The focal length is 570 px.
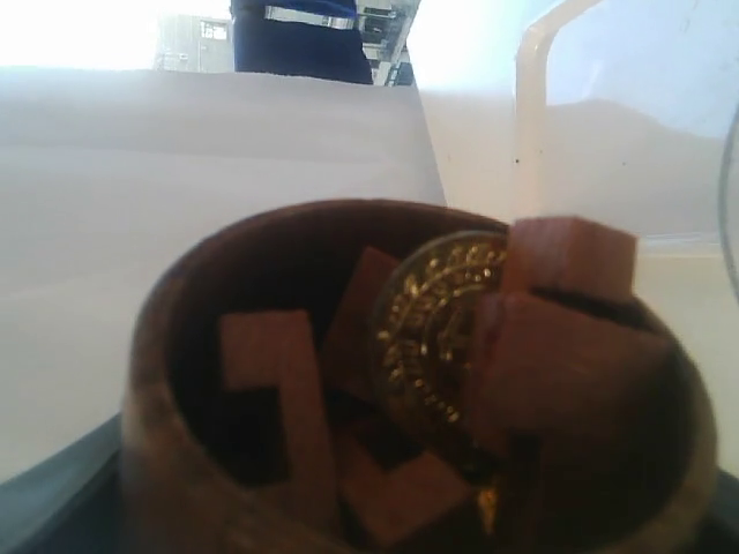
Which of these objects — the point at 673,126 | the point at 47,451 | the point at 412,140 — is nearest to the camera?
the point at 673,126

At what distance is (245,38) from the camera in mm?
1315

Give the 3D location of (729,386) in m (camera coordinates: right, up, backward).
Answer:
(0.179, -0.067, -0.284)

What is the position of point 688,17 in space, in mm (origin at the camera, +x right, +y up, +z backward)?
(166, 121, -298)

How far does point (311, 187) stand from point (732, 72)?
0.38m

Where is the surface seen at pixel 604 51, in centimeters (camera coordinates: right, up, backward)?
(14.9, 12.6, -36.1)

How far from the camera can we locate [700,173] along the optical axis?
11.65 inches

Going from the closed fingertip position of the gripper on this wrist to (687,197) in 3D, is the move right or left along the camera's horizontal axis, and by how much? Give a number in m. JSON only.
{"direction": "right", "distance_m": 0.167}

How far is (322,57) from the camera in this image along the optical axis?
4.384ft

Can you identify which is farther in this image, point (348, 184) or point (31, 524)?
point (348, 184)

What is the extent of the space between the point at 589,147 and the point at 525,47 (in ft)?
0.33

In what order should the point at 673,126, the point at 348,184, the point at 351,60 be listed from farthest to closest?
the point at 351,60
the point at 348,184
the point at 673,126

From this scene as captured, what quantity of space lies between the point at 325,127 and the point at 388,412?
1.808 feet

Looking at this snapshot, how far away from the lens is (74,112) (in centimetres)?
55.4

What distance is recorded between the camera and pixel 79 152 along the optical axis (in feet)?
1.75

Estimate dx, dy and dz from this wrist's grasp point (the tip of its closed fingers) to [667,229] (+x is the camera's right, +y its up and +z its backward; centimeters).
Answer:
(16.5, 4.4, -19.9)

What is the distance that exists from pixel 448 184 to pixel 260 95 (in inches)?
8.85

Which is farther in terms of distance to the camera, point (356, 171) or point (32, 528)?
point (356, 171)

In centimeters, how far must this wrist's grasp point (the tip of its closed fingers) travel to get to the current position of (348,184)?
47.5

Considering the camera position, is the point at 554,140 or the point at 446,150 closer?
the point at 554,140

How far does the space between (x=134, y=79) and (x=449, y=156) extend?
0.33 metres

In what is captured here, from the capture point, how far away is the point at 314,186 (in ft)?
1.88

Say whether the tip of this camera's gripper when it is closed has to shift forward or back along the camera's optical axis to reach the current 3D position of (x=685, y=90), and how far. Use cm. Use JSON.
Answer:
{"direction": "forward", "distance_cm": 18.3}

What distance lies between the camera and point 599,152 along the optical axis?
0.37 meters

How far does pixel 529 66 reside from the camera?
1.407 ft

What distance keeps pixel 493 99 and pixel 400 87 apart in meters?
0.19

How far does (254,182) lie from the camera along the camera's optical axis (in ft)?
1.83
